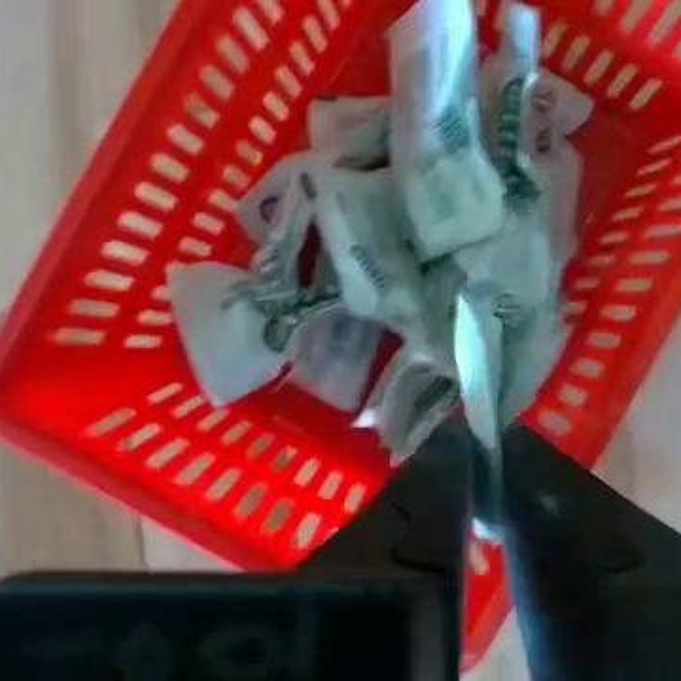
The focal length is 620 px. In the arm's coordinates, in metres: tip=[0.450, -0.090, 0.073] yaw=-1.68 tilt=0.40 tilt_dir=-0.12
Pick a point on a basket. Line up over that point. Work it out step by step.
Basket: at (250, 473)
Where the gripper would land: (469, 424)
Error right in the image ≈ -0.052 m
Error up in the image ≈ -0.009 m
Image right, in the arm's axes = (cos(yaw), sin(yaw)) = (cos(-1.68), sin(-1.68)) = (-0.109, -0.994)
Image up, in the arm's axes = (-sin(yaw), cos(yaw)) = (0.994, -0.109)
Move = error right × image right + error up × image up = -0.052 × (-0.109, -0.994) + (-0.009) × (0.994, -0.109) = (-0.003, 0.053) m
New position = tip + move = (0.450, -0.090) + (-0.003, 0.053) = (0.447, -0.037) m
Distance to move = √((-0.003)² + 0.053²) = 0.053 m
Lined up before moving (within 0.02 m)? 0.053 ≥ 0.02, so no
